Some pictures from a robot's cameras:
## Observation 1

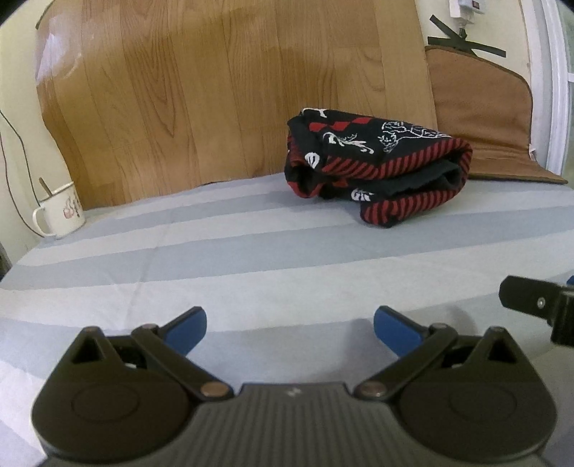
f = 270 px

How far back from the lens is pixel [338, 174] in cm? 25.7
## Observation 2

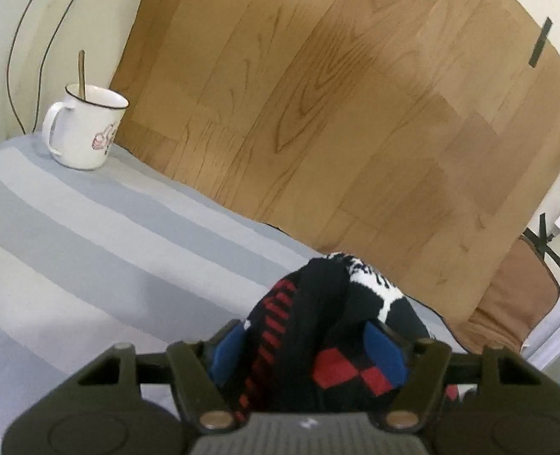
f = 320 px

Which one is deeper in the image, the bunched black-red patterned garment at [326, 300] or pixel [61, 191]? pixel [61, 191]
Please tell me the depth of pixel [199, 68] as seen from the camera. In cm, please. 38.2
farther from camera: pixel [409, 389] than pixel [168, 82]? nope
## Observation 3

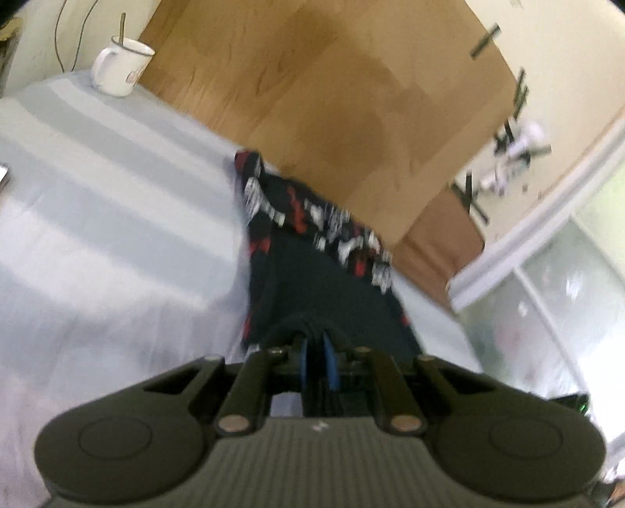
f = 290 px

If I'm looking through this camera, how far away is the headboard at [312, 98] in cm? 49.6
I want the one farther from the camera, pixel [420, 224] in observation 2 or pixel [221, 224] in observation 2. pixel [420, 224] in observation 2
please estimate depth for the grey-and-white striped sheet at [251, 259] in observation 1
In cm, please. 25.7
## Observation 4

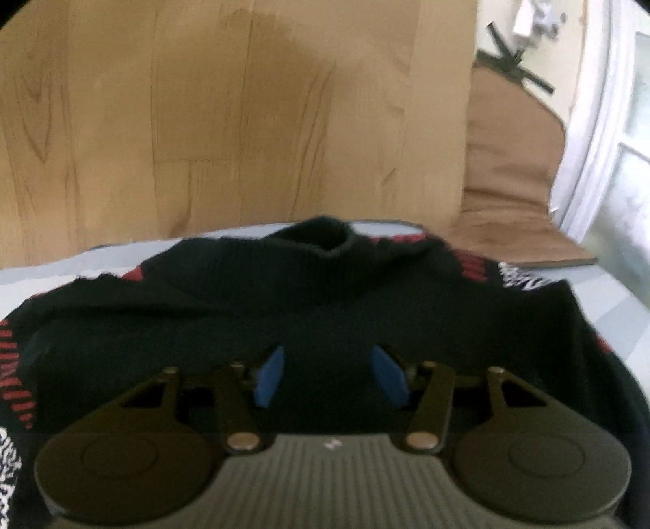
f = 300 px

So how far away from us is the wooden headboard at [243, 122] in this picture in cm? 24.6
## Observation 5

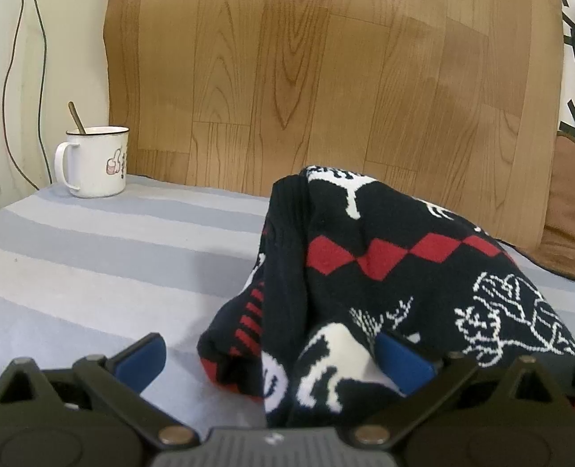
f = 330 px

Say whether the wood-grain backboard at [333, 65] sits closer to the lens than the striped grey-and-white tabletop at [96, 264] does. nope
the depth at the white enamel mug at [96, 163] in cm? 36.1
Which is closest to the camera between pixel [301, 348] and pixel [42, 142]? pixel [301, 348]
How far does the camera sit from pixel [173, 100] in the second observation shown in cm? 40.4
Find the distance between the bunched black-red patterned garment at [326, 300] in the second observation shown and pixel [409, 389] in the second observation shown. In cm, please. 7.5
